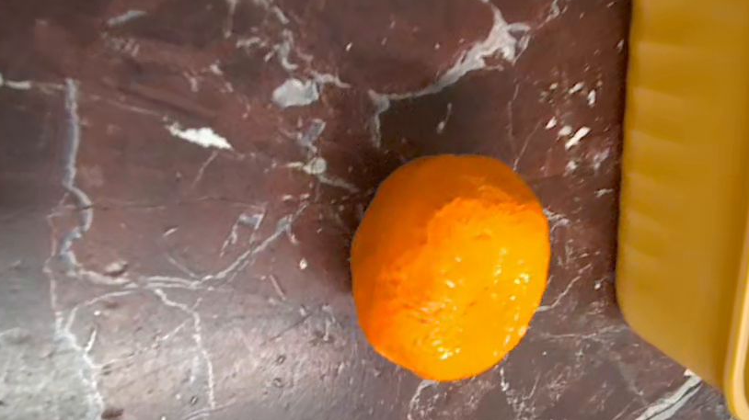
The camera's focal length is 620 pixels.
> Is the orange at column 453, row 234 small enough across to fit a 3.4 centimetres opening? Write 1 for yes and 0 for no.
0
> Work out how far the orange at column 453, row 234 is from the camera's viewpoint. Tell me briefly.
Its depth is about 15.8 centimetres.
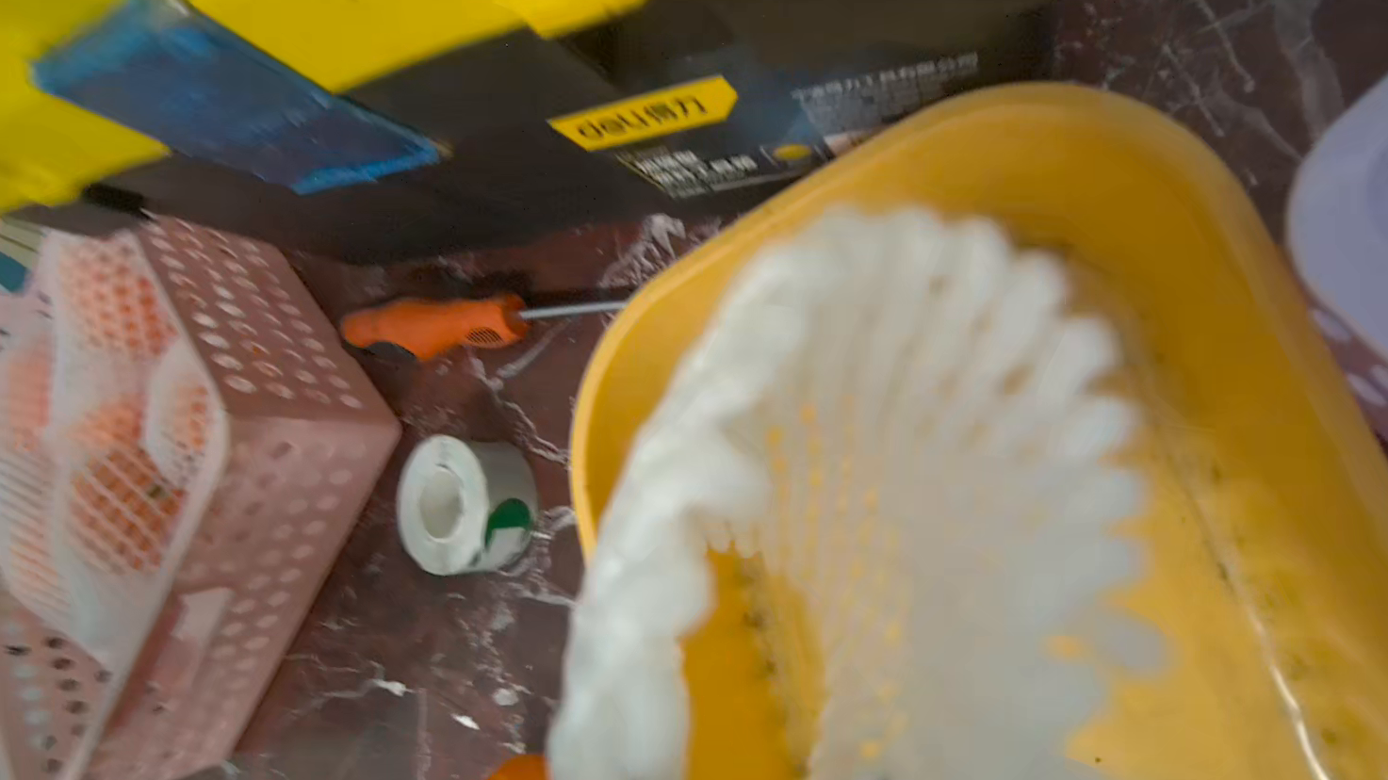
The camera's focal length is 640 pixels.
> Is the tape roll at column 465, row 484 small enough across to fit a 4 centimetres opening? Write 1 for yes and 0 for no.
0
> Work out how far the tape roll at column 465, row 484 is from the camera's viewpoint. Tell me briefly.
Its depth is about 25.7 centimetres.
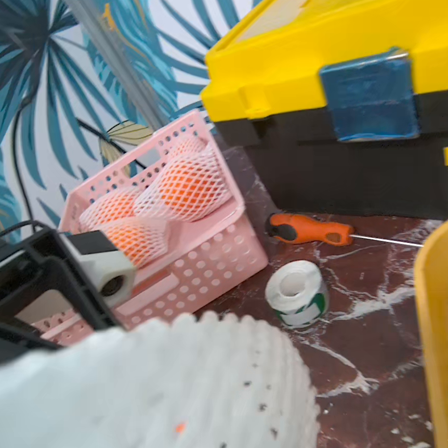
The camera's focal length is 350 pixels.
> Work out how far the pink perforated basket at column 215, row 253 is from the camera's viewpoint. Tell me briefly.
Its depth is about 34.9 centimetres.
